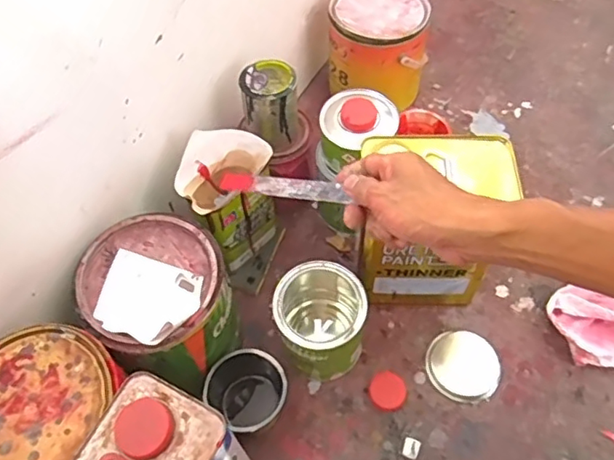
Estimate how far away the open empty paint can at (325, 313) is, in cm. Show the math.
Endpoints: (321, 260), (321, 381)
Real size ≈ 15.2 cm
Size in the image = 381 - 260 = 121 px
Focal length ≈ 580 px
Distance from the camera = focal length · real size / size in the image = 580 · 15.2 / 121 = 72.9 cm
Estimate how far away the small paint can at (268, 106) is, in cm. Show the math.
Endpoints: (273, 59), (276, 153)
Real size ≈ 12.7 cm
Size in the image = √((276 - 273)² + (153 - 59)²) = 94 px
Distance from the camera = focal length · real size / size in the image = 580 · 12.7 / 94 = 78.4 cm
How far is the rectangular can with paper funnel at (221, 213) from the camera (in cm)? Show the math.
Endpoints: (227, 128), (248, 293)
Real size ≈ 22.4 cm
Size in the image = √((248 - 227)² + (293 - 128)²) = 166 px
Distance from the camera = focal length · real size / size in the image = 580 · 22.4 / 166 = 78.3 cm
